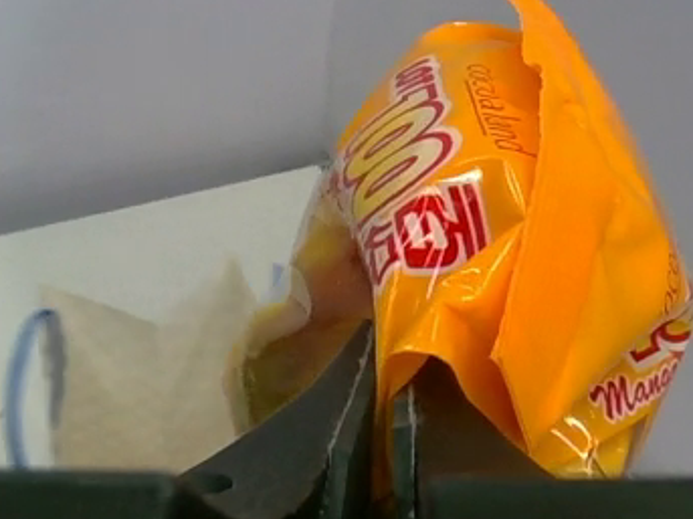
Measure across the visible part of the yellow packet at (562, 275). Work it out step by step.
Real size ≈ 8.1 cm
Opposite edges: (332, 168), (690, 335)
Size in the image = √((690 − 332)² + (335 − 168)²) = 395 px
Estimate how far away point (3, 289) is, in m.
0.822
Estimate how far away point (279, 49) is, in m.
0.979
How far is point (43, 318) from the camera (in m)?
0.803
